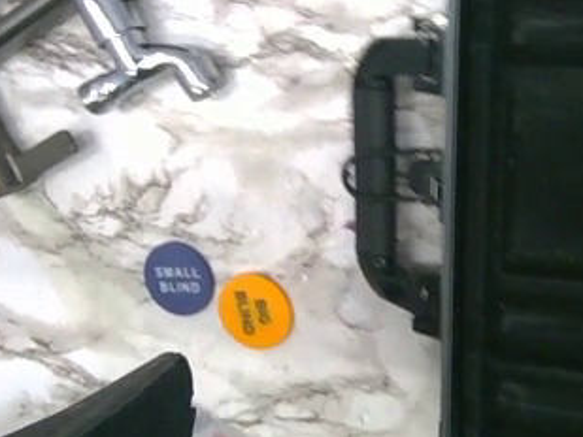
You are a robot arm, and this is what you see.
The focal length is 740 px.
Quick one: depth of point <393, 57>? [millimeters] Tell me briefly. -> Looks like 360 millimeters.
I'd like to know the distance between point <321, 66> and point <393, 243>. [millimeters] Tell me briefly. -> ~103 millimeters
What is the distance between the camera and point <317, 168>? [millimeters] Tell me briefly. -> Depth: 423 millimeters.
